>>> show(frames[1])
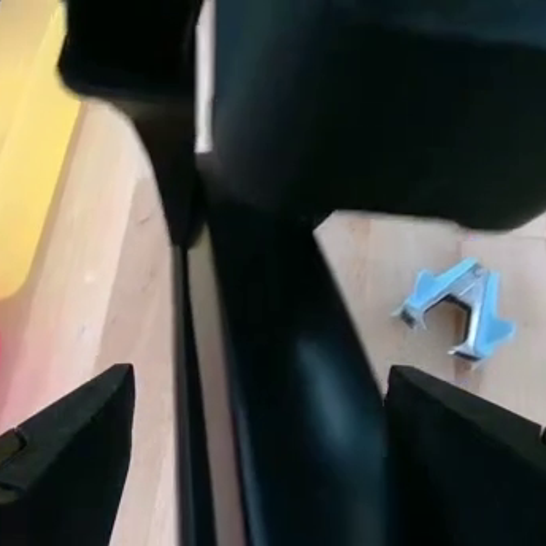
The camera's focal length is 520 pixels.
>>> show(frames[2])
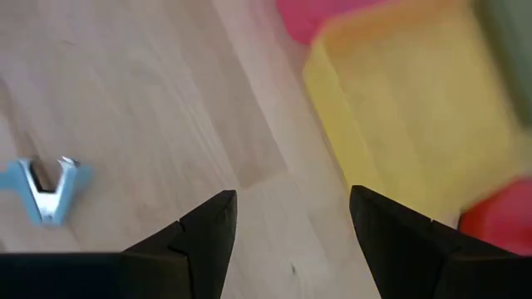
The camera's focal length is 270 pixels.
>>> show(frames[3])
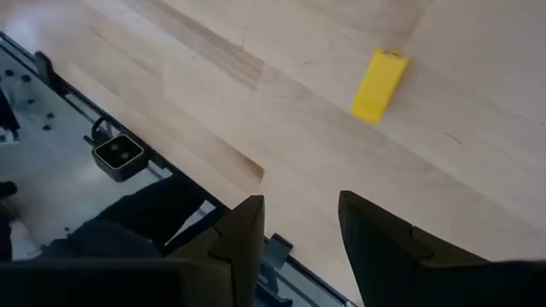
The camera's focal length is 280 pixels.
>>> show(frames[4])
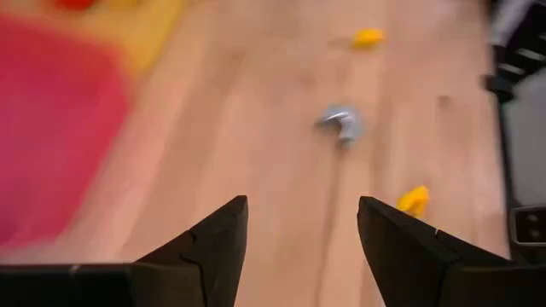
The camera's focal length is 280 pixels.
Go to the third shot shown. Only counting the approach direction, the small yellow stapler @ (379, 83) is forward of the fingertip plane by 5.5 centimeters.
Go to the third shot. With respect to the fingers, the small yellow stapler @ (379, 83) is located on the right.
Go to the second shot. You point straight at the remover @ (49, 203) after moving 17.7 centimeters left and 5.3 centimeters down.
